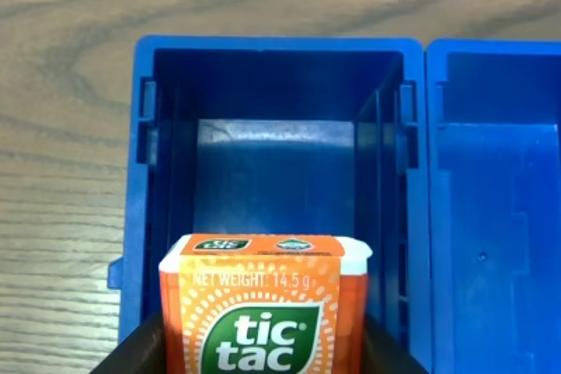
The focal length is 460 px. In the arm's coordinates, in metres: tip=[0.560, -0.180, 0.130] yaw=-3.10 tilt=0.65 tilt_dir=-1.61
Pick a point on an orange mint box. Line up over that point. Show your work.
Orange mint box: at (264, 327)
Where the gripper would land: (254, 341)
Gap right in the picture ~ 0.001 m
Gap up in the picture ~ 0.007 m
Picture right, in the arm's axes = (cos(yaw), sin(yaw)) = (cos(-3.10), sin(-3.10)) = (-0.999, -0.042)
Picture up, in the arm's axes = (-sin(yaw), cos(yaw)) = (0.042, -0.999)
Move = gap right * picture right + gap up * picture up = 0.001 * (-0.999, -0.042) + 0.007 * (0.042, -0.999) = (-0.001, -0.007) m
New position = tip + move = (0.560, -0.180) + (-0.001, -0.007) = (0.559, -0.187) m
Length of the move = sqrt((-0.001)**2 + (-0.007)**2) = 0.007 m
Lined up before moving (within 0.02 m)? 0.007 < 0.02, so yes
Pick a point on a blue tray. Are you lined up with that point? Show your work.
Blue tray: at (278, 49)
Where the gripper would land: (254, 341)
Gap right in the picture ~ 0.007 m
Gap up in the picture ~ 0.088 m
Picture right, in the arm's axes = (cos(yaw), sin(yaw)) = (cos(-3.10), sin(-3.10)) = (-0.999, -0.042)
Picture up, in the arm's axes = (-sin(yaw), cos(yaw)) = (0.042, -0.999)
Move = gap right * picture right + gap up * picture up = 0.007 * (-0.999, -0.042) + 0.088 * (0.042, -0.999) = (-0.003, -0.088) m
New position = tip + move = (0.560, -0.180) + (-0.003, -0.088) = (0.557, -0.268) m
Length of the move = sqrt((-0.003)**2 + (-0.088)**2) = 0.088 m
Lined up (within 0.02 m)? 0.088 >= 0.02, so no
